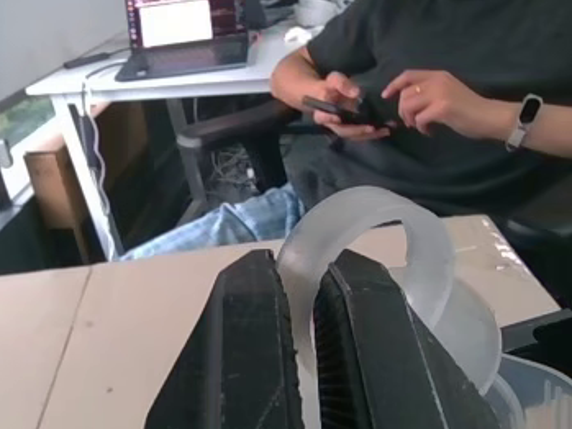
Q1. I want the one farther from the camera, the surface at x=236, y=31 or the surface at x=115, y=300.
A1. the surface at x=236, y=31

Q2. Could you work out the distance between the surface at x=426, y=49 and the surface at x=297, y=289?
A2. about 939 mm

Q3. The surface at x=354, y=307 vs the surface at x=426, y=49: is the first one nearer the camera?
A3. yes

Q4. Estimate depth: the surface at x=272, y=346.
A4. about 71 mm

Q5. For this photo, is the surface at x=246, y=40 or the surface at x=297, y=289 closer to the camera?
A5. the surface at x=297, y=289

